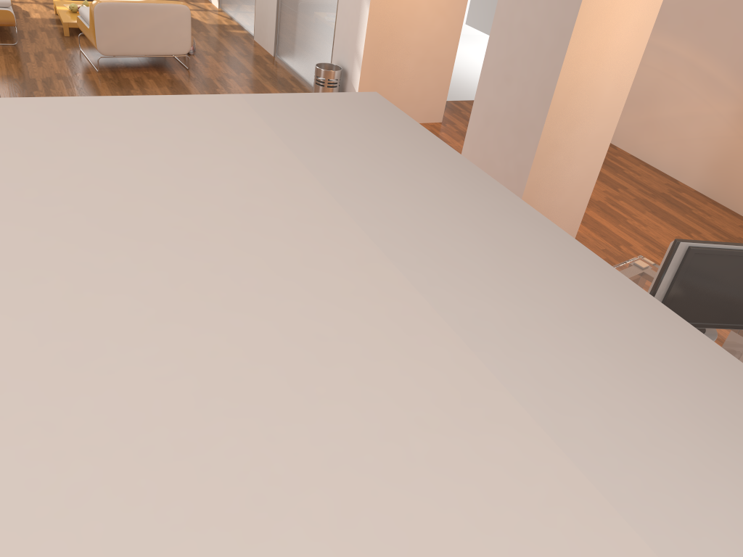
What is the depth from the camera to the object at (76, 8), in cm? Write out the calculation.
Edges: (67, 7), (88, 6)
True size across the line of sight: about 23.7 cm
Size in pixels = sqrt((88 - 67)^2 + (7 - 6)^2) = 21 px
Focal length: about 640 px
Distance from the camera = focal length * true size / size in pixels = 640 * 23.7 / 21 = 722.3 cm
